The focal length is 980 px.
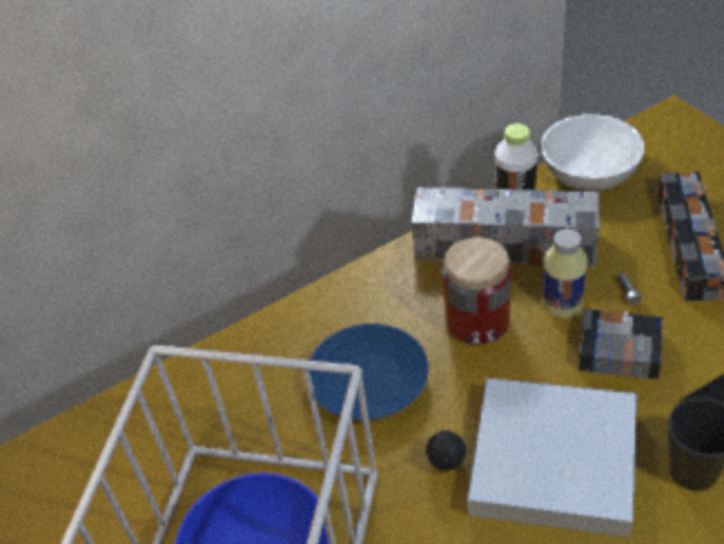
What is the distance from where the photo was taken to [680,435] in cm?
101.0

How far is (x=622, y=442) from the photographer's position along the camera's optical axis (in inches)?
39.87

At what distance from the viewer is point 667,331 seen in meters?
1.149

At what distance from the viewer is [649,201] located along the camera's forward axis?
4.282ft

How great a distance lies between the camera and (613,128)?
4.452ft

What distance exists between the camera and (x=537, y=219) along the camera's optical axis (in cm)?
120.3

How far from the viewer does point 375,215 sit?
5.405 feet

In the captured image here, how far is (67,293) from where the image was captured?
4.549ft

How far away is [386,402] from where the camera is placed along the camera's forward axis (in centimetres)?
111.1

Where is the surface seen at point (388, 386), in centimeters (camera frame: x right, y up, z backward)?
(3.1, -13.2, -112.6)

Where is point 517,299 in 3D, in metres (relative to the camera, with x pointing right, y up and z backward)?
(0.192, -0.034, -1.206)
